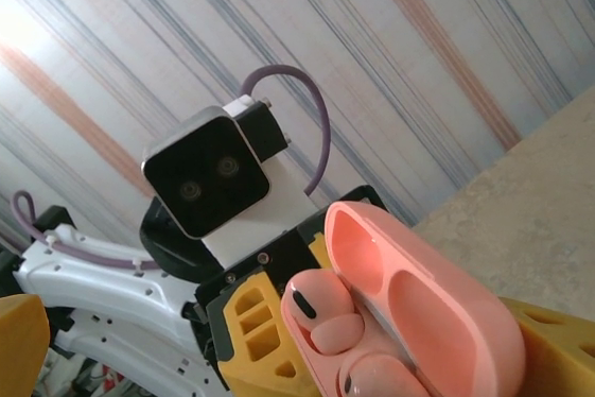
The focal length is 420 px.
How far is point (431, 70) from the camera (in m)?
0.696
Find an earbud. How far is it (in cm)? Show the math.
Location: (381, 392)
Opposite edges: (339, 387), (423, 387)
Span in the image = 423 - 339 = 84 px
Physical span: about 1.6 cm
Depth = focal length * physical span / span in the image = 420 * 1.6 / 84 = 8.0 cm
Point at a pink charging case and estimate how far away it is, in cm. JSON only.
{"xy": [459, 335], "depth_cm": 7.3}
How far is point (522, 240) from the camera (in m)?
0.525
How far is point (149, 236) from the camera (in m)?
0.243
